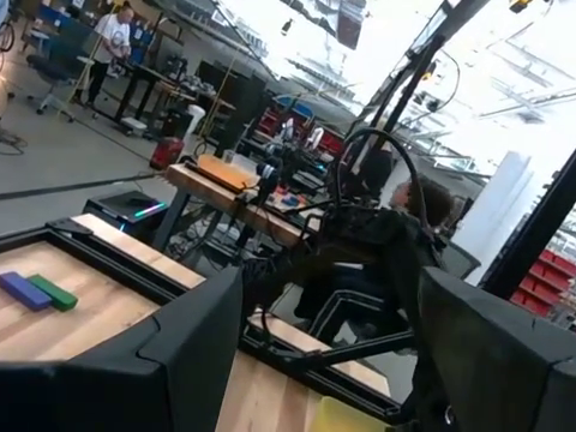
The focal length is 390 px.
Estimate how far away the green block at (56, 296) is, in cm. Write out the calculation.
True size ~ 7.8 cm
Opposite edges: (26, 279), (74, 307)
Size in pixels = sqrt((74 - 26)**2 + (307 - 279)**2) = 56 px
Depth = focal length * true size / size in pixels = 390 * 7.8 / 56 = 54.3 cm
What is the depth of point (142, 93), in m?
5.180
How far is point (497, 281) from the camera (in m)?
0.618
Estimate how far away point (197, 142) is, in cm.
529.2
